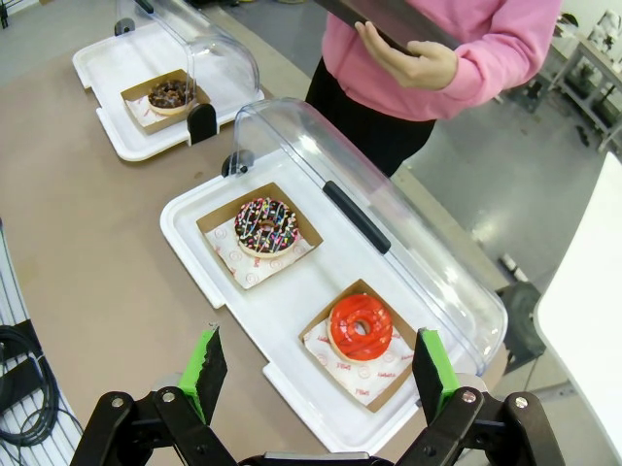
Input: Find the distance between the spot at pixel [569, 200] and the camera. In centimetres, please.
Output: 240.5 cm
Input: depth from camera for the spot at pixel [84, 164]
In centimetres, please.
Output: 52.8 cm
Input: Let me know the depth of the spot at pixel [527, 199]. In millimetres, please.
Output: 2239 mm
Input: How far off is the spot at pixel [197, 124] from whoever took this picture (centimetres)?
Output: 56.2 cm
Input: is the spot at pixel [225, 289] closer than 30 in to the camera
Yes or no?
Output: yes
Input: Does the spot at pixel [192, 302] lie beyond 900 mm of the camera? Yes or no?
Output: no
